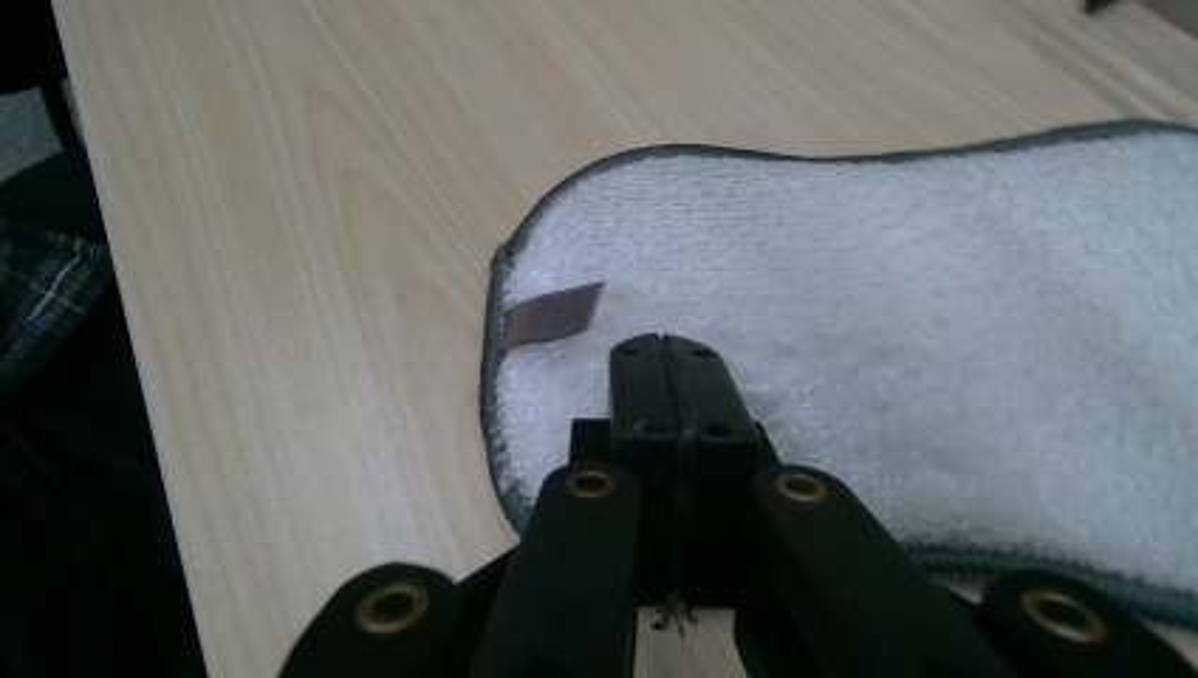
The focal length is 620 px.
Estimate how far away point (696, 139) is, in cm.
16.2
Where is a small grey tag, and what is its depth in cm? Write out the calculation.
Position in the image: (555, 317)
Opposite edges: (507, 327), (595, 305)
Apparent size = √((595 − 507)² + (327 − 305)²) = 91 px
Actual size ≈ 2.1 cm
Distance from the camera = focal length × actual size ÷ apparent size = 620 × 2.1 ÷ 91 = 14.3 cm
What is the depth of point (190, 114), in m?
0.194
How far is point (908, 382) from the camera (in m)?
0.128
